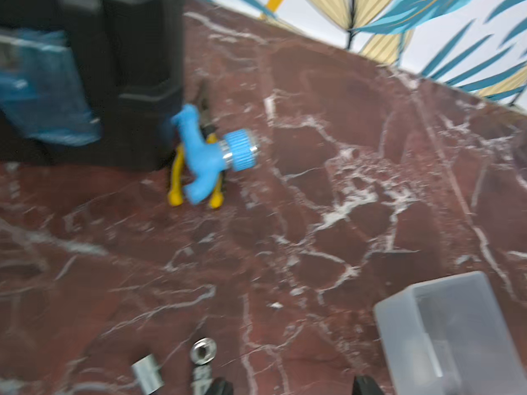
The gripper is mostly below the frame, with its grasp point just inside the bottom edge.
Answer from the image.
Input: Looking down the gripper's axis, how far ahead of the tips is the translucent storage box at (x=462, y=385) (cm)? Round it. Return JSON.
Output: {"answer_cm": 15}
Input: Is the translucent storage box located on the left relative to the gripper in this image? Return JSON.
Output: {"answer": false}
